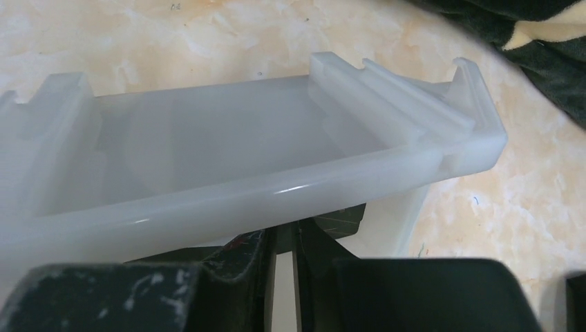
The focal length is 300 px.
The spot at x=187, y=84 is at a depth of 0.184 m.
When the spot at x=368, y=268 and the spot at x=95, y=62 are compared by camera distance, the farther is the spot at x=95, y=62.
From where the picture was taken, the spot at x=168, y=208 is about 0.084 m away.
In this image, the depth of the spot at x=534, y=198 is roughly 0.251 m.
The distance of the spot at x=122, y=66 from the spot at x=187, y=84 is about 0.038 m.
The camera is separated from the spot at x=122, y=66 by 0.175 m.
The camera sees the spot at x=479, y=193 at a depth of 0.236 m.
